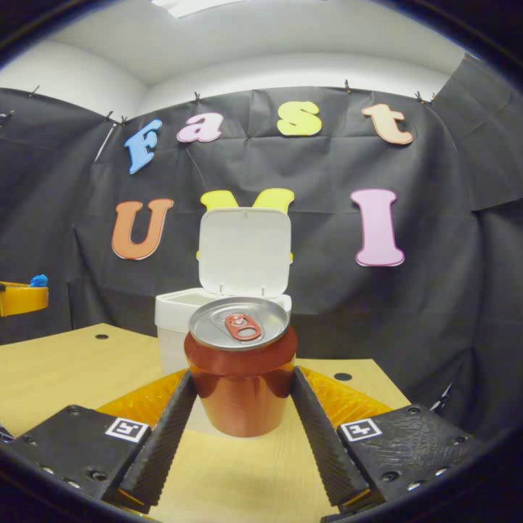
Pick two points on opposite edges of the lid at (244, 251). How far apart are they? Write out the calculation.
Actual size ≈ 19.1 cm
Opposite edges: (199, 249), (289, 253)
Size in the image = √((289 − 199)² + (253 − 249)²) = 90 px
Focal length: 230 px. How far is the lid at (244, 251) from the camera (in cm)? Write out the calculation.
Depth = focal length × actual size ÷ size in the image = 230 × 19.1 ÷ 90 = 48.8 cm
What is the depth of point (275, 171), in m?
0.784
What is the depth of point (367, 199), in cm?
66.9
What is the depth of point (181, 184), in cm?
88.7
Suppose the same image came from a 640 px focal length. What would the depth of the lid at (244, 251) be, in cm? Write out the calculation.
Depth = focal length × actual size ÷ size in the image = 640 × 19.1 ÷ 90 = 135.8 cm
